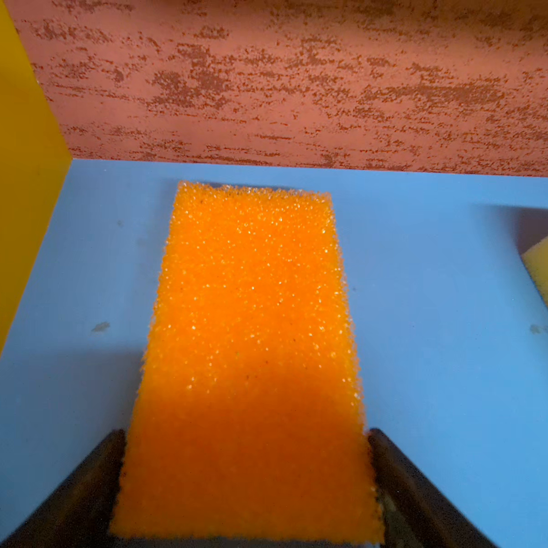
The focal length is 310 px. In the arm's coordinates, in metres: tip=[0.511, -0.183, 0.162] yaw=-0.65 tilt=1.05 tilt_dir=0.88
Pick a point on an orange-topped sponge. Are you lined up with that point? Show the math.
Orange-topped sponge: pixel (246, 461)
Going straight down, the gripper lands at: (242, 450)
Offset right in the image ≈ 0.000 m
Offset up in the image ≈ -0.004 m
Image right, in the arm's axes = (cos(yaw), sin(yaw)) = (cos(-0.65), sin(-0.65)) = (0.796, -0.605)
Image up, in the arm's axes = (-sin(yaw), cos(yaw)) = (0.605, 0.796)
Move = offset right · image right + offset up · image up = 0.000 · (0.796, -0.605) + (-0.004) · (0.605, 0.796) = (-0.002, -0.003) m
Goal = tip + move = (0.511, -0.183) + (-0.002, -0.003) = (0.509, -0.186) m
Distance to move = √((-0.002)² + (-0.003)²) = 0.004 m
Lined up (within 0.02 m)? 0.004 < 0.02, so yes
